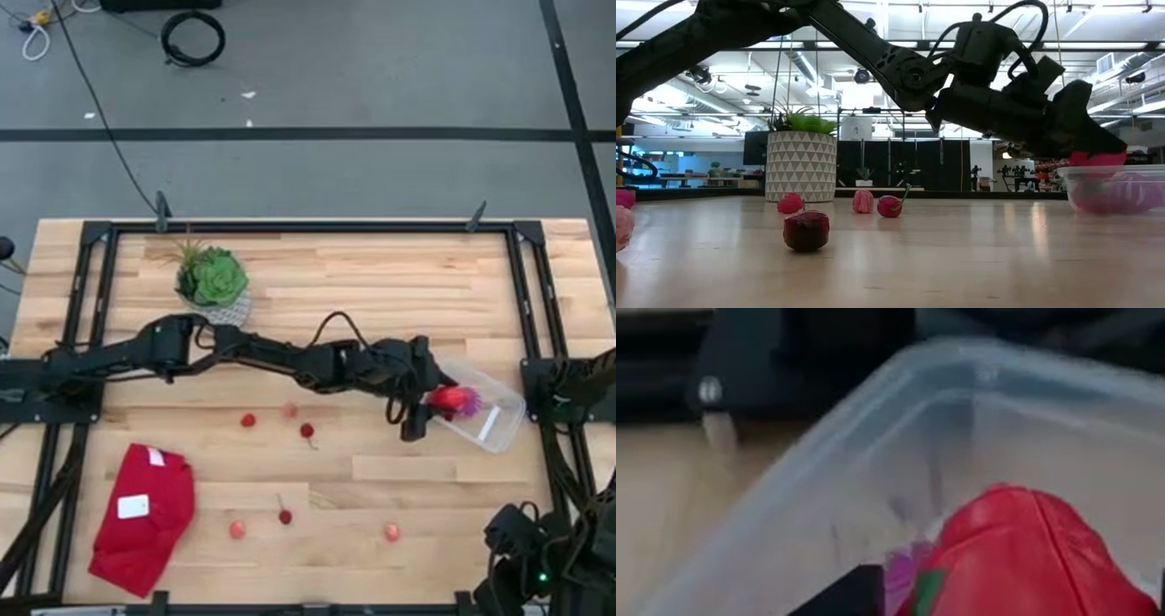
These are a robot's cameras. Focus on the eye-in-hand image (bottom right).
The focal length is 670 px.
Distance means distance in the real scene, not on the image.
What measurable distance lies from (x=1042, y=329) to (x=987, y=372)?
100 millimetres

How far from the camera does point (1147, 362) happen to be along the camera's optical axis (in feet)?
0.917

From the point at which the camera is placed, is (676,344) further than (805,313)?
Yes

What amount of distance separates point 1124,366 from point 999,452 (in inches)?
3.02

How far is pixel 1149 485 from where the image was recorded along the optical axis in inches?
9.16

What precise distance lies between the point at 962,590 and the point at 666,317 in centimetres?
27.9

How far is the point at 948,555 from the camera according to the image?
0.102 meters

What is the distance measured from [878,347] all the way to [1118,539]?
12.0cm

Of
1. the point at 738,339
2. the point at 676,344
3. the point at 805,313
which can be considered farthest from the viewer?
the point at 676,344

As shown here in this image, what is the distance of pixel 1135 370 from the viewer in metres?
0.283

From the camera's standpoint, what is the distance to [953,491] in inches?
9.77

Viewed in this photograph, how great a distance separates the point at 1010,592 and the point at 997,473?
161 mm

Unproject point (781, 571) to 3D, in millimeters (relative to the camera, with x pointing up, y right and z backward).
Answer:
(-36, -34, -218)

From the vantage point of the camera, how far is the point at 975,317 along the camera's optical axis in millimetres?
293

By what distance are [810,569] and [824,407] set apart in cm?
7.1

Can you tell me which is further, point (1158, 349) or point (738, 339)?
point (738, 339)

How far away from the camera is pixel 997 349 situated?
8.55 inches

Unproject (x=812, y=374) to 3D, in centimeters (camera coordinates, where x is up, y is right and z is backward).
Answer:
(3.5, -3.0, -27.3)

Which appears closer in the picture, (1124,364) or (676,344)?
(1124,364)

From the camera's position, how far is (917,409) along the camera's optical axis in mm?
232

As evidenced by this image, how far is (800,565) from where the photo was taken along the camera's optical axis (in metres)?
0.222

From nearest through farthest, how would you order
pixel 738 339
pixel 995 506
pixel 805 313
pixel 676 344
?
pixel 995 506, pixel 805 313, pixel 738 339, pixel 676 344

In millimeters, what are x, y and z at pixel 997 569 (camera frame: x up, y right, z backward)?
(-16, 16, -96)
